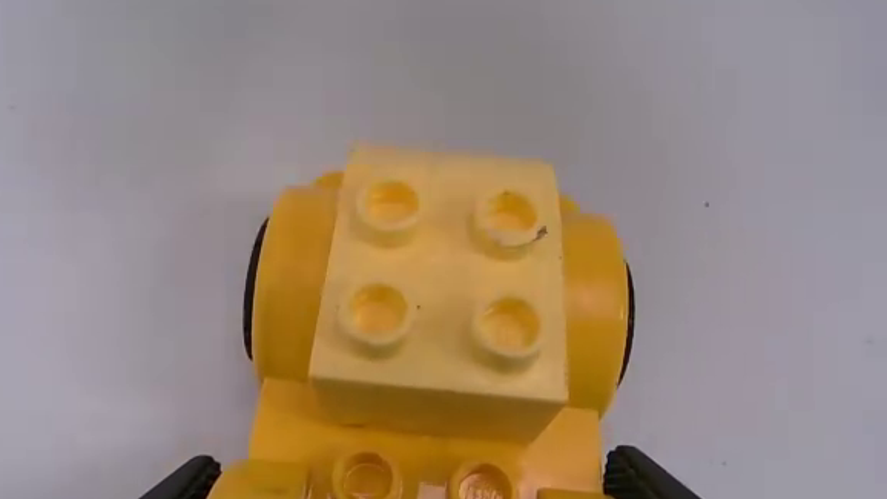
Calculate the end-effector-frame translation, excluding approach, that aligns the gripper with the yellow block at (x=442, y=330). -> 0.1 inches to the right, 1.3 inches up
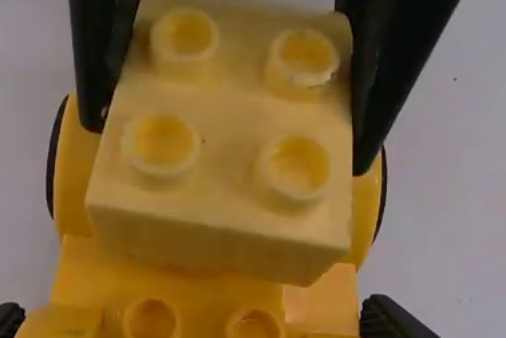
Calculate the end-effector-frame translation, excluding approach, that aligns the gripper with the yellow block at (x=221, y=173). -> 0.2 inches to the right, 1.4 inches up
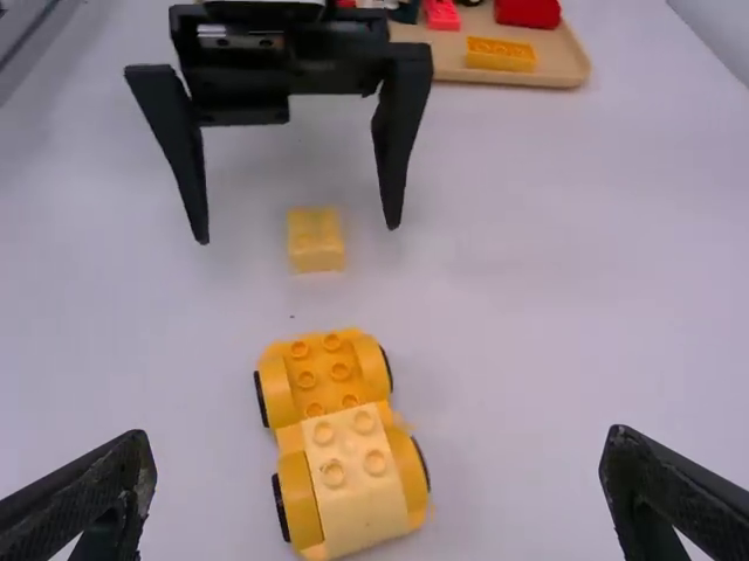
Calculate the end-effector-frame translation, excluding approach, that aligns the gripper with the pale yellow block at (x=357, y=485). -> 0.3 inches to the left, 2.6 inches down
